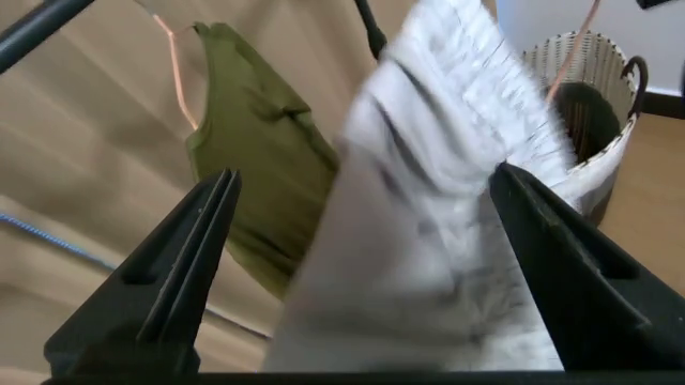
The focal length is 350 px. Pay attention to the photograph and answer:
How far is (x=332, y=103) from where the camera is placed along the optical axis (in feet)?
2.69

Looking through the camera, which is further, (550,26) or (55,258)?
(550,26)

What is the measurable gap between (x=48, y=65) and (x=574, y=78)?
1.17 metres

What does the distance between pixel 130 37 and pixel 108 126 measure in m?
0.14

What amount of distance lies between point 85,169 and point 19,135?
89 mm

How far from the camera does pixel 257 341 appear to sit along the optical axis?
105.6 centimetres

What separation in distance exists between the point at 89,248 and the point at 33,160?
0.595ft

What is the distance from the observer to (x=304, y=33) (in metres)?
0.70

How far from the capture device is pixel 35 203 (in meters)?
0.52

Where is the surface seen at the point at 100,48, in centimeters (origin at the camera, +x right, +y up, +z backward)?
(-34.6, 20.9, -49.6)

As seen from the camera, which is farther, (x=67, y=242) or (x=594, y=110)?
(x=594, y=110)

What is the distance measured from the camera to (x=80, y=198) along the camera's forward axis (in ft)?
1.81

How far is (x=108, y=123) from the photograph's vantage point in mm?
542

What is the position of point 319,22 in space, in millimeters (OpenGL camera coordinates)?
(-41, 350, -711)

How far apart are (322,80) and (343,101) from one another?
0.270 feet

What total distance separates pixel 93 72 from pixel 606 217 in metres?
1.32

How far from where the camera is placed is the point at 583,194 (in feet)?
2.65

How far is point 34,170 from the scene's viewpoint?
497mm

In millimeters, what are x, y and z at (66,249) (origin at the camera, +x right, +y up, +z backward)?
(-469, -98, -591)

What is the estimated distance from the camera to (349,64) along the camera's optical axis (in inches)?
31.95
